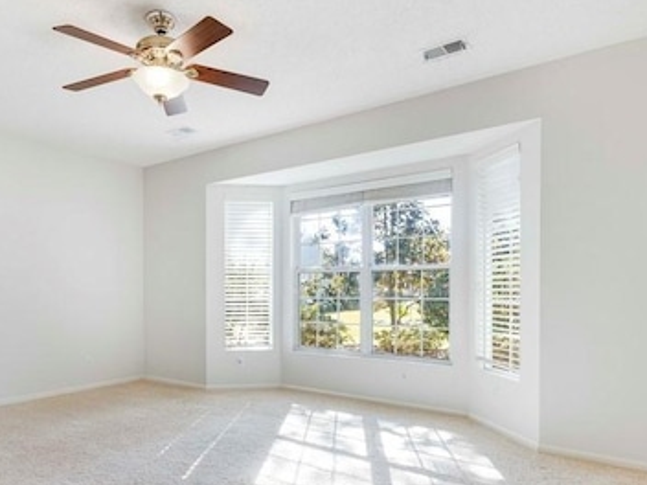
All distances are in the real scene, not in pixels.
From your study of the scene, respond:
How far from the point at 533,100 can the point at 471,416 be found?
266 cm

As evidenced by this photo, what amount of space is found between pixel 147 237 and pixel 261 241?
5.04ft

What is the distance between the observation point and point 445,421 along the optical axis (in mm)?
4585

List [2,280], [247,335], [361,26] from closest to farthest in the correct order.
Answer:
[361,26] → [2,280] → [247,335]

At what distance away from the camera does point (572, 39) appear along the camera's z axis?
3.79 metres

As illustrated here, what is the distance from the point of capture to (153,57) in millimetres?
2878

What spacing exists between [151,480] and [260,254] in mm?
3395

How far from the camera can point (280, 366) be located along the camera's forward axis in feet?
19.5

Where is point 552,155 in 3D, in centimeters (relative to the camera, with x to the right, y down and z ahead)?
(158, -59, 406)

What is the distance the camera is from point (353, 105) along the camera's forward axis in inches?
189

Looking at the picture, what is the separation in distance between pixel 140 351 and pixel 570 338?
4729 millimetres

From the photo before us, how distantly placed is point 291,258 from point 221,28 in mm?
3752

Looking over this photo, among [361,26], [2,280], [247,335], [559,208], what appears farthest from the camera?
[247,335]

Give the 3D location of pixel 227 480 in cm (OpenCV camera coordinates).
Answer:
(-61, 149, 301)

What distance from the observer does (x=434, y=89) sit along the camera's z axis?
178 inches

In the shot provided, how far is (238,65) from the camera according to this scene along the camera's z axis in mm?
3738

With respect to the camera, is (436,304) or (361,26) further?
(436,304)

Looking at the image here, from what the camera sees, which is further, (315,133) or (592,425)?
(315,133)

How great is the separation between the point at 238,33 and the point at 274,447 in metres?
2.87

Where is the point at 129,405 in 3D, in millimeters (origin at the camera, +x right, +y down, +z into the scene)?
(-1963, 1641, 4793)

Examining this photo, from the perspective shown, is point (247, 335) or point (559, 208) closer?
point (559, 208)

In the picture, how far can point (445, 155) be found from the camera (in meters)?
5.05

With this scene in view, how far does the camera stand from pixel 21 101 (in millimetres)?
4144
